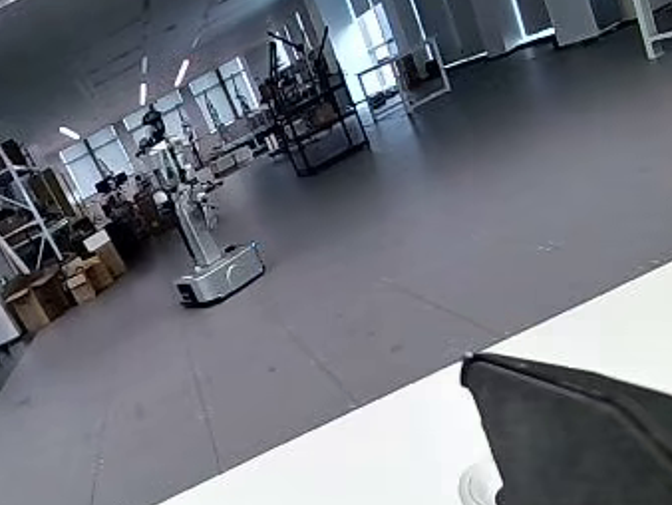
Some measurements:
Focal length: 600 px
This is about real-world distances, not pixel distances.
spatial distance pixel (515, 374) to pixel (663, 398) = 1.9 cm
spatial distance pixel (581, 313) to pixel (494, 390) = 42.6 cm
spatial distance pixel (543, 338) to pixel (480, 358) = 39.5 cm
